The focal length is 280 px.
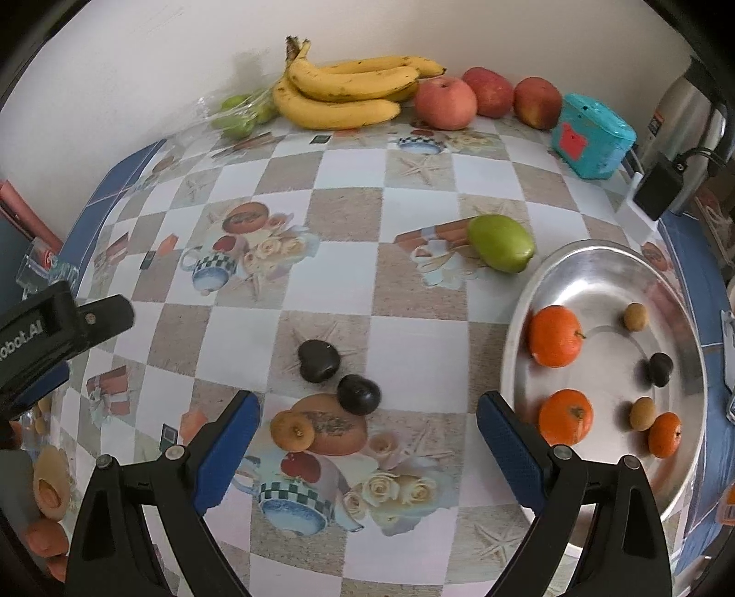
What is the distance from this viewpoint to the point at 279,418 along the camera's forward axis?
0.15m

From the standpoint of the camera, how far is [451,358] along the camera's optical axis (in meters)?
0.17

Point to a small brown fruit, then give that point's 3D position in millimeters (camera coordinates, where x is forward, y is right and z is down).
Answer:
[292,430], at (145, -41, 64)

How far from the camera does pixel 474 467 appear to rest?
0.14 meters

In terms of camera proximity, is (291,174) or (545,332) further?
(291,174)

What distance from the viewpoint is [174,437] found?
0.17 m

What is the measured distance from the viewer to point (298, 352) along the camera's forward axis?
168mm

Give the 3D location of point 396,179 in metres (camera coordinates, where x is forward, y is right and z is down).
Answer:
(0.236, 0.027, -0.125)

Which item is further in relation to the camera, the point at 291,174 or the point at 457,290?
the point at 291,174

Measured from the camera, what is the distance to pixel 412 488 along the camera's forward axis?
0.475 feet

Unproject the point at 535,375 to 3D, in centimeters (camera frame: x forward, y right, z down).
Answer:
(15.9, 11.1, 3.9)

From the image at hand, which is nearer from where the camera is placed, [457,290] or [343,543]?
[343,543]

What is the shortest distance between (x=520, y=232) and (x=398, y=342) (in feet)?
0.37

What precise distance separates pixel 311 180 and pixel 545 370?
10.11 inches

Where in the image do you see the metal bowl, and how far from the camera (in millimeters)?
[519, 312], 146 millimeters

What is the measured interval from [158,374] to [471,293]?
10.24 inches

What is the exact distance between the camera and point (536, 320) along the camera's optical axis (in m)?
0.15

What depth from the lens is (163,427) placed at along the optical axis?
0.17 m

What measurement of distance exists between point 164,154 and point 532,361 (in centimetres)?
60.6
